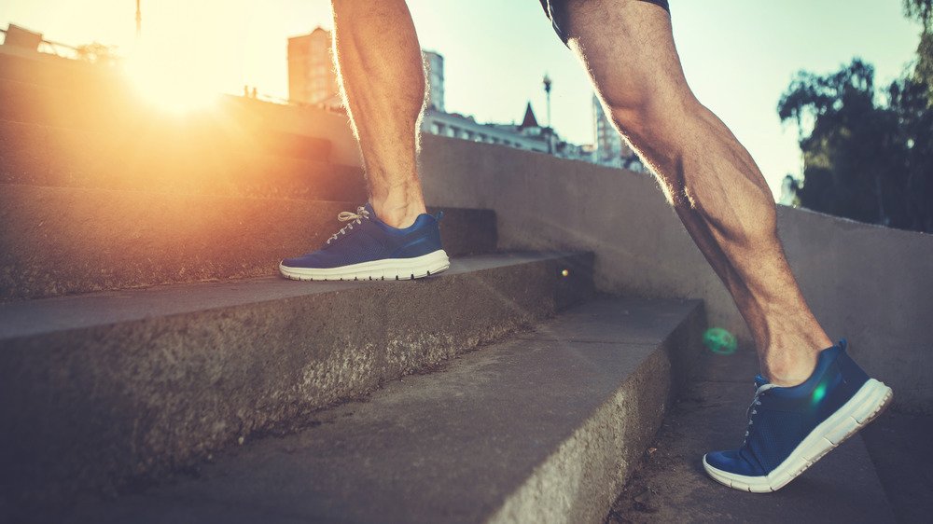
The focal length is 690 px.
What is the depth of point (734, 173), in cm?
107.1
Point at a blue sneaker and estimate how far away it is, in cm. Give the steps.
Position in the image: (800, 424)
Edge pixels: (717, 480), (867, 376)
Apparent size = √((867 - 717)² + (480 - 376)²) = 183 px
Real size ≈ 27.0 cm
Distance from the camera = focal length × real size / apparent size = 690 × 27.0 / 183 = 101.8 cm
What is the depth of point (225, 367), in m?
0.83
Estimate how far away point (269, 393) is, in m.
0.89
